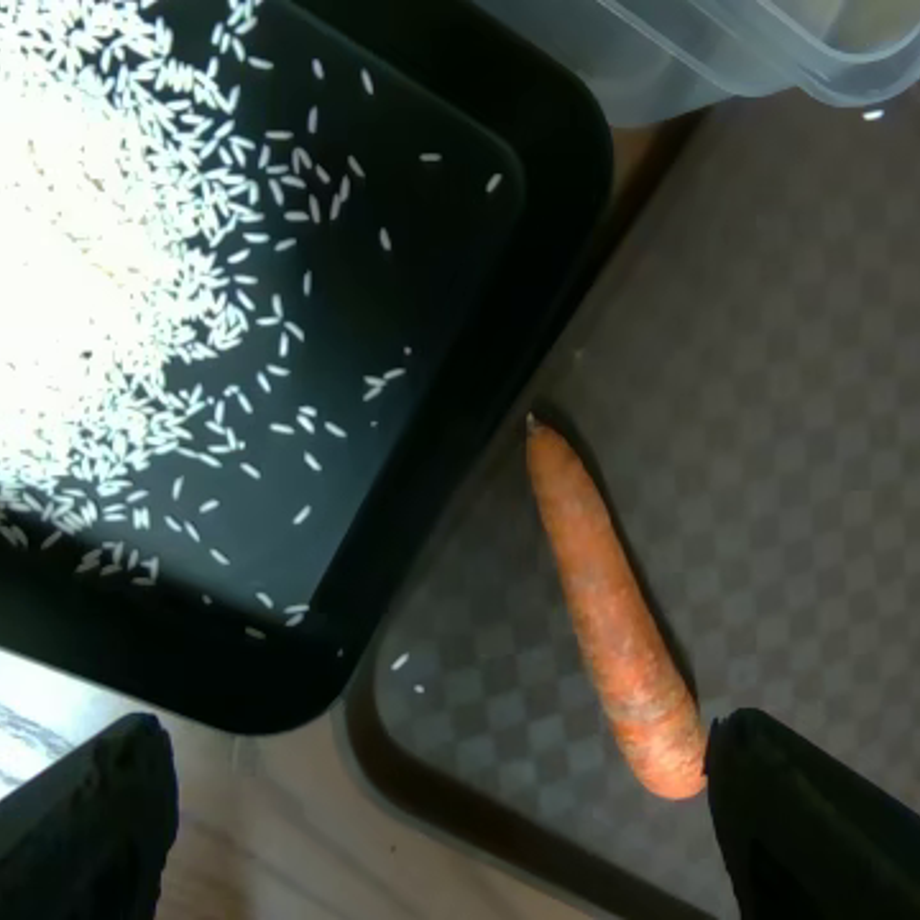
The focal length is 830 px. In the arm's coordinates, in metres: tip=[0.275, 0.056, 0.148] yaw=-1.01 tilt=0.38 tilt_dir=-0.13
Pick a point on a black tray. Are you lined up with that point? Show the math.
Black tray: pixel (159, 647)
Spot straight below the gripper: (301, 490)
Error right in the picture ≈ -0.041 m
Error up in the picture ≈ -0.041 m
Picture right, in the arm's axes = (cos(yaw), sin(yaw)) = (cos(-1.01), sin(-1.01)) = (0.532, -0.847)
Picture up, in the arm's axes = (-sin(yaw), cos(yaw)) = (0.847, 0.532)
Move = error right × picture right + error up × picture up = -0.041 × (0.532, -0.847) + (-0.041) × (0.847, 0.532) = (-0.057, 0.013) m
Target = tip + move = (0.275, 0.056) + (-0.057, 0.013) = (0.218, 0.069) m
Length of the move = √((-0.057)² + 0.013²) = 0.058 m
Lined up (within 0.02 m)? 0.058 ≥ 0.02, so no
